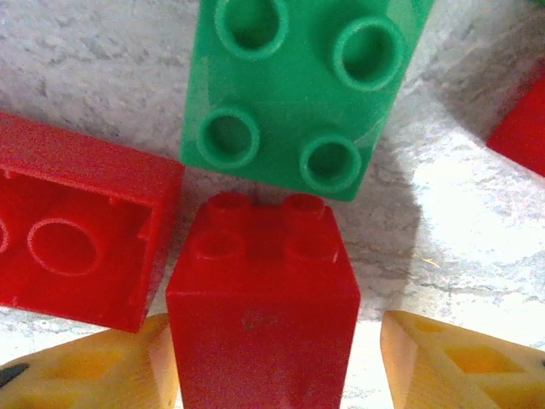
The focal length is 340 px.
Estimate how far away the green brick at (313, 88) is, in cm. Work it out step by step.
Actual size ≈ 3.1 cm
Endpoints: (190, 70), (393, 101)
Size in the image = √((393 − 190)² + (101 − 70)²) = 205 px
Depth = focal length × actual size ÷ size in the image = 340 × 3.1 ÷ 205 = 5.1 cm
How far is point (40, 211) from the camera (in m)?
0.06
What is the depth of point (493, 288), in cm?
9.4
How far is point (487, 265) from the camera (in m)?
0.09
